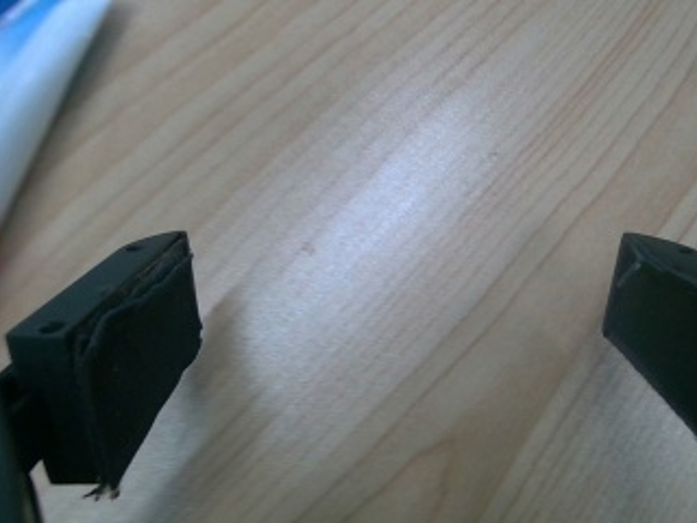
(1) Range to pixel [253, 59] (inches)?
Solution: Along the camera's viewing axis, pixel [253, 59] is 5.4 inches out.
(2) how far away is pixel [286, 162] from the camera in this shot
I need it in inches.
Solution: The distance from the camera to pixel [286, 162] is 4.9 inches.
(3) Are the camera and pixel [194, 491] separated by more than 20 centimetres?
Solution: no
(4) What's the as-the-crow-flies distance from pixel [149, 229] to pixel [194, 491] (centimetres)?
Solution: distance from pixel [149, 229] to pixel [194, 491] is roughly 6.2 centimetres
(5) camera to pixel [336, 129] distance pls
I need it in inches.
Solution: In camera coordinates, pixel [336, 129] has a depth of 5.1 inches.
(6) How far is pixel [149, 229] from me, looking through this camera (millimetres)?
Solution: From the viewpoint of this photo, pixel [149, 229] is 120 millimetres away.
